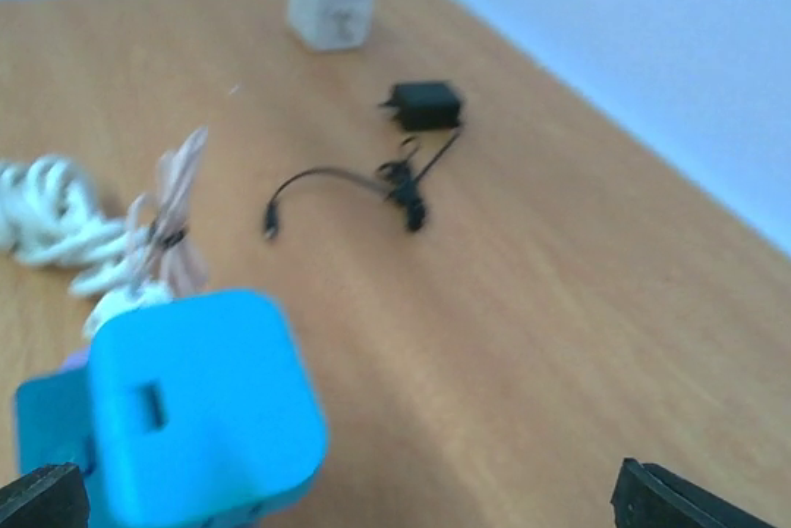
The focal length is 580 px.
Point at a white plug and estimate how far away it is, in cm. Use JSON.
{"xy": [330, 5], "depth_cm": 49.2}
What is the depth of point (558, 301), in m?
0.353
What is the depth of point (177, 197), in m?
0.234
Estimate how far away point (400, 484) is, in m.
0.260
